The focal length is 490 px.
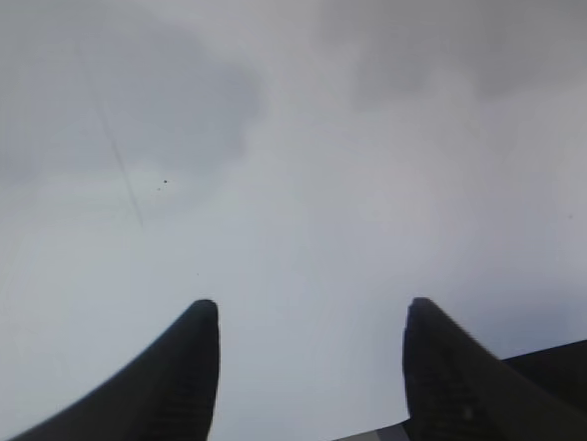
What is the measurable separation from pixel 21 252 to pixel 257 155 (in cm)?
12.0

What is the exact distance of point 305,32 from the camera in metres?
0.219

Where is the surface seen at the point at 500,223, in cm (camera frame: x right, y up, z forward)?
(10.7, -0.1, 25.3)

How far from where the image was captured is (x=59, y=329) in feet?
0.815

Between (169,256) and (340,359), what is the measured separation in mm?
106

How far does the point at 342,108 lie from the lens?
0.754 feet

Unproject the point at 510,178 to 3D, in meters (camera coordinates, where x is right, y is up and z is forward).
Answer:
(0.110, 0.021, 0.247)

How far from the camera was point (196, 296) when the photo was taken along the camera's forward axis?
0.819 ft

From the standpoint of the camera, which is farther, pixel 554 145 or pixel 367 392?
pixel 367 392

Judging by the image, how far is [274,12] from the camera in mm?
216

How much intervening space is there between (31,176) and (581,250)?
0.909 feet

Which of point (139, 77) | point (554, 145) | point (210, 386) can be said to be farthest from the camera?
point (554, 145)

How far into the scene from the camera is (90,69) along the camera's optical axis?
0.709 ft

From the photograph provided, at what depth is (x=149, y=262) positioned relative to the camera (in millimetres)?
243

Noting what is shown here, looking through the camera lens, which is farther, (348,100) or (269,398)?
(269,398)

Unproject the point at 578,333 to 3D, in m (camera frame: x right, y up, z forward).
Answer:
(0.159, -0.063, 0.276)

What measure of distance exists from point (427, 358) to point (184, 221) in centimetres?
16.2

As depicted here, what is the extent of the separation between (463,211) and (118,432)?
215 mm

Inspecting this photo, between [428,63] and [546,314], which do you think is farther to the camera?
[546,314]

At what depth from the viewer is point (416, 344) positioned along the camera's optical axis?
0.108 m

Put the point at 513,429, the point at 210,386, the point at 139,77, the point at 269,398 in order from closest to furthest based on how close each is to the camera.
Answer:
the point at 513,429
the point at 210,386
the point at 139,77
the point at 269,398

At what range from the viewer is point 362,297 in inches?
10.15

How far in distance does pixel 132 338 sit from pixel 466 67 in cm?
21.1
